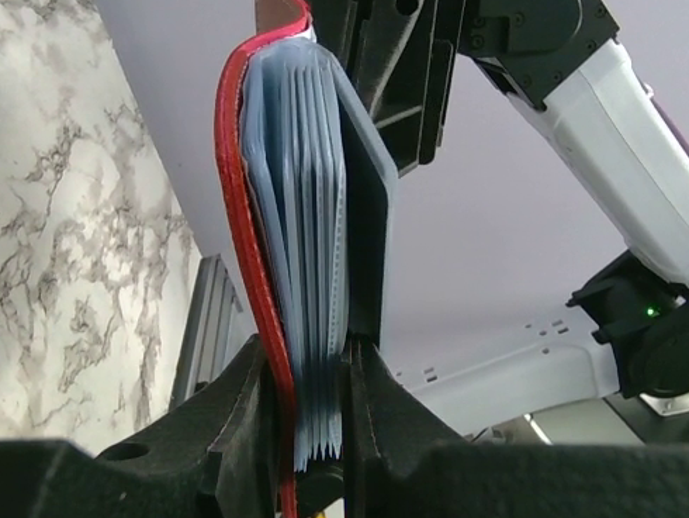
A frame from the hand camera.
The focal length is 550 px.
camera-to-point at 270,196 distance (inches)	3.8
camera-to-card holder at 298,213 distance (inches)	4.0
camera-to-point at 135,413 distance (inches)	14.9
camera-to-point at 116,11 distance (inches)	20.4
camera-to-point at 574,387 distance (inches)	15.6
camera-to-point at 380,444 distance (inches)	3.0
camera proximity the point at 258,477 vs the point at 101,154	point at 258,477
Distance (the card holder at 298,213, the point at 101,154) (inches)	15.1
